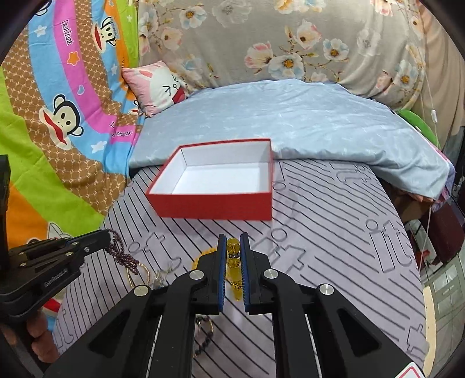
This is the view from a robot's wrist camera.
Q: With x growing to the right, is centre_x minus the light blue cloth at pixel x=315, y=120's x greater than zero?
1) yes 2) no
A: 2
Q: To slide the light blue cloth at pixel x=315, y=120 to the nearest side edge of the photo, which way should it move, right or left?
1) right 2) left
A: 1
